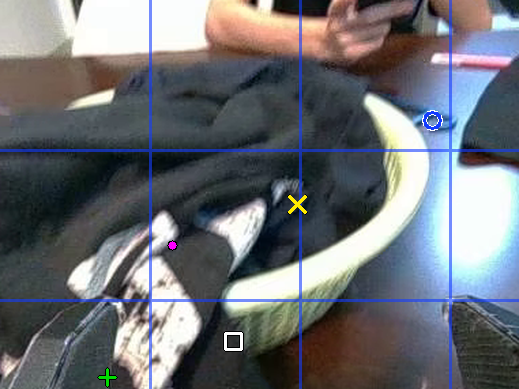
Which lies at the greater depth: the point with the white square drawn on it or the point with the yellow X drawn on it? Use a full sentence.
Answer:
Of the two, the point with the white square drawn on it and the point with the yellow X drawn on it, the farther is the point with the yellow X drawn on it.
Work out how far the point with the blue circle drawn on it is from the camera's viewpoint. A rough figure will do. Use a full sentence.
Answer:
In camera coordinates, the point with the blue circle drawn on it has a depth of 559 mm.
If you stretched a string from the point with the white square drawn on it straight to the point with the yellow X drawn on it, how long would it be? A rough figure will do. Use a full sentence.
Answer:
Taking depth into account, the point with the white square drawn on it and the point with the yellow X drawn on it are 110 mm apart.
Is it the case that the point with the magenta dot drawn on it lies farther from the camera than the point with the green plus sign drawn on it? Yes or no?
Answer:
Yes
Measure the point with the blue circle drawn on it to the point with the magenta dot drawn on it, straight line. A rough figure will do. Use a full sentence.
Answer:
distance from the point with the blue circle drawn on it to the point with the magenta dot drawn on it is roughly 392 mm
